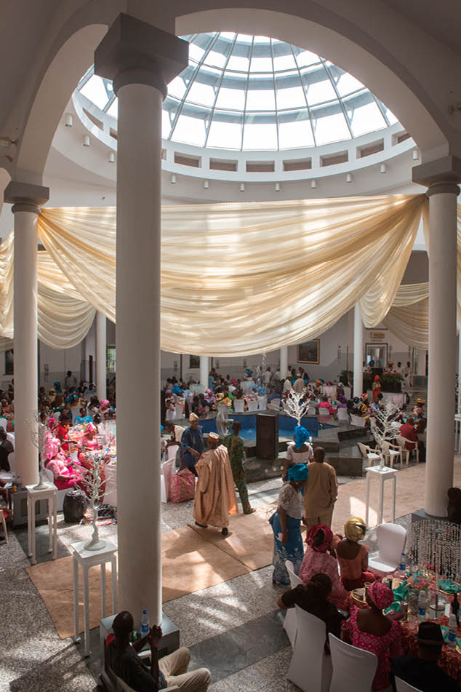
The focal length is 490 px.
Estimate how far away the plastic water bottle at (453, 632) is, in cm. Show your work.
Edges: (454, 615), (453, 647)
Real span ≈ 20.7 cm
Span in pixels = sqrt((454 - 453)^2 + (647 - 615)^2) = 32 px
Distance from the camera = focal length * real span / span in pixels = 490 * 20.7 / 32 = 317.0 cm
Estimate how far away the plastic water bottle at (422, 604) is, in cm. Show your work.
Edges: (422, 589), (421, 622)
Real span ≈ 22.8 cm
Span in pixels = sqrt((422 - 421)^2 + (622 - 589)^2) = 33 px
Distance from the camera = focal length * real span / span in pixels = 490 * 22.8 / 33 = 338.5 cm
